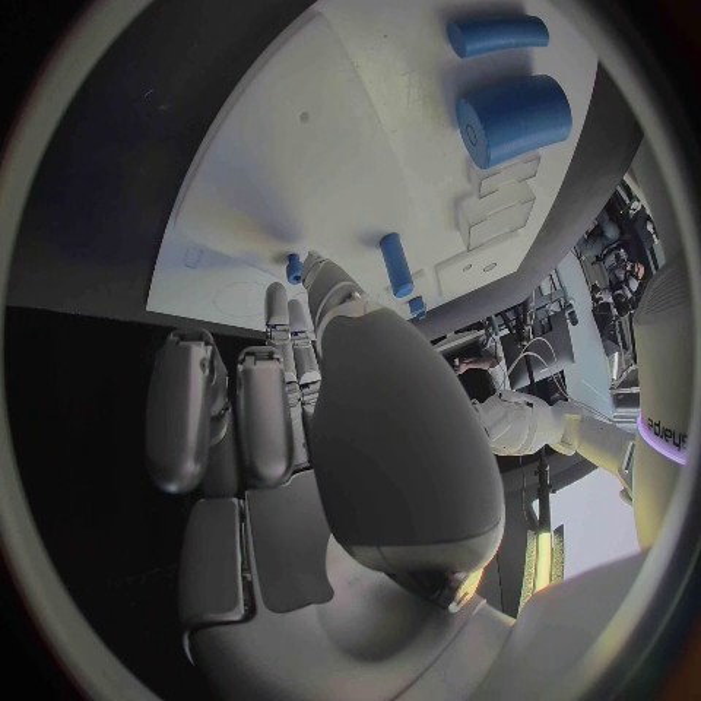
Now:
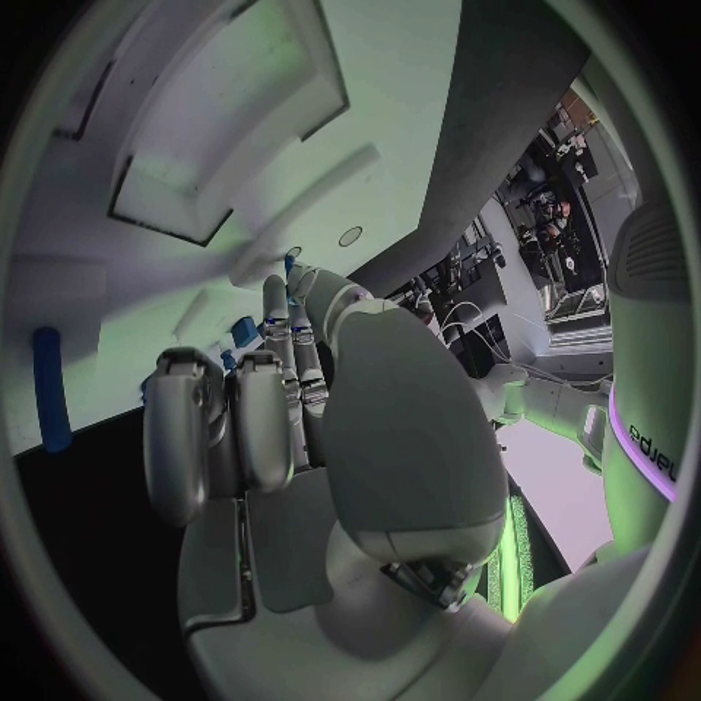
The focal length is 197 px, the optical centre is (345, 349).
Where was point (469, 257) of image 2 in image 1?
[543, 308]
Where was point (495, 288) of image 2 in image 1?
[565, 344]
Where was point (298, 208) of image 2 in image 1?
[483, 247]
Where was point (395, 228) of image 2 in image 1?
[505, 268]
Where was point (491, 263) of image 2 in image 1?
[563, 317]
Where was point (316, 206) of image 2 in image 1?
[489, 248]
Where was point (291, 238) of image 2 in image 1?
[472, 259]
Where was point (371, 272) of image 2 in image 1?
[478, 296]
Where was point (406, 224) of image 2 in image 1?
[512, 267]
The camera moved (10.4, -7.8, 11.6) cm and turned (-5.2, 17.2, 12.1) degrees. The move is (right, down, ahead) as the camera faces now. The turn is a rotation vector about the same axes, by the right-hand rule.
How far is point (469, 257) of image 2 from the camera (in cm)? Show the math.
In image 1: (543, 308)
Lens distortion: too large to triangulate
Depth ≈ 129.0 cm
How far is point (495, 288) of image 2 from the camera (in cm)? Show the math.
In image 1: (565, 344)
Lens distortion: too large to triangulate
Depth ≈ 124.0 cm
